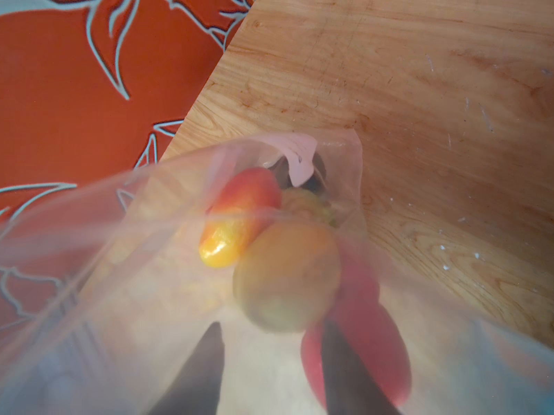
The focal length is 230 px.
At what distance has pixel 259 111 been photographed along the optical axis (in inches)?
14.11

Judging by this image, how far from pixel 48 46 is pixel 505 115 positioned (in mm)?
541

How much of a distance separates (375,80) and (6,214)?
554 mm

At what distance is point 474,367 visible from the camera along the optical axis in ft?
0.689

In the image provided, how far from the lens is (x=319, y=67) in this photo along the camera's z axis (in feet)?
1.100

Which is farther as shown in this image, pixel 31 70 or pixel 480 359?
pixel 31 70

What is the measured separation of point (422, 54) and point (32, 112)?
0.515 meters

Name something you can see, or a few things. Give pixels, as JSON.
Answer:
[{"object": "yellow potato", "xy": [286, 277]}, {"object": "orange-yellow mango", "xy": [232, 227]}]

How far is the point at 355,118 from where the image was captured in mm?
298

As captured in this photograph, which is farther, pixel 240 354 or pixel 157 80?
pixel 157 80

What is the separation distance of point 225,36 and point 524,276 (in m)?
0.562

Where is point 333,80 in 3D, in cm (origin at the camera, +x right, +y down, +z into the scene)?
(7.9, -16.6, 32.1)

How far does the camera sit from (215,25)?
0.437m

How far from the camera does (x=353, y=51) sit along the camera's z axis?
0.319 meters

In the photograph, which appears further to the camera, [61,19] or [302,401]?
[61,19]

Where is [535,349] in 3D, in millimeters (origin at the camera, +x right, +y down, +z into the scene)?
(212, 109, 198)

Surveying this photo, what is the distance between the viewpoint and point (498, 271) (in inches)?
8.52

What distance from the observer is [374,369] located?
233 mm
